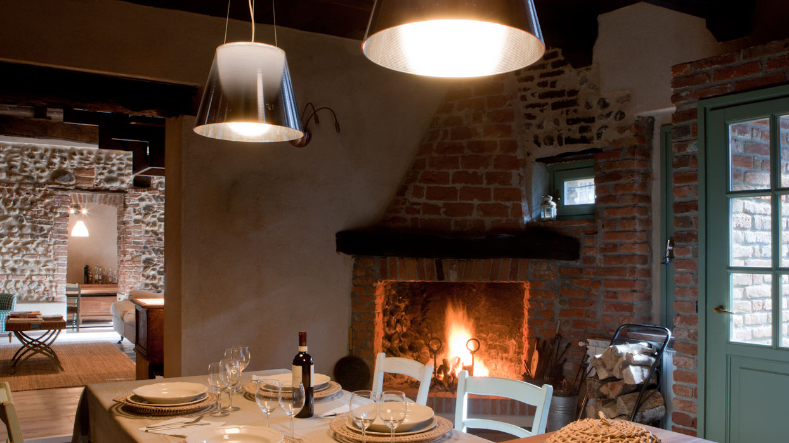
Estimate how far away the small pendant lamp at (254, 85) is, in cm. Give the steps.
Edges: (194, 128), (302, 128)
Real span across the line of sight ≈ 32.6 cm
Span in pixels = 302 - 194 = 108 px
Focal length ≈ 650 px
Distance from the camera = focal length · real span / span in pixels = 650 · 32.6 / 108 = 196.2 cm
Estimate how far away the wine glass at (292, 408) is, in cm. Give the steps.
Edges: (284, 385), (292, 437)
Real span across the line of sight ≈ 14.5 cm
Span in pixels = √((292 - 284)² + (437 - 385)²) = 53 px
Distance from the camera = focal length · real span / span in pixels = 650 · 14.5 / 53 = 177.8 cm
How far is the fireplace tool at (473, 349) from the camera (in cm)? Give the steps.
Edges: (473, 337), (473, 376)
Real span across the line of sight ≈ 28.6 cm
Span in pixels = 376 - 337 = 39 px
Distance from the camera = focal length · real span / span in pixels = 650 · 28.6 / 39 = 476.7 cm
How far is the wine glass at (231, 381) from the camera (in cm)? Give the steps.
Edges: (229, 358), (236, 410)
Real span across the line of sight ≈ 17.2 cm
Span in pixels = √((236 - 229)² + (410 - 358)²) = 52 px
Distance from the camera = focal length · real span / span in pixels = 650 · 17.2 / 52 = 215.0 cm
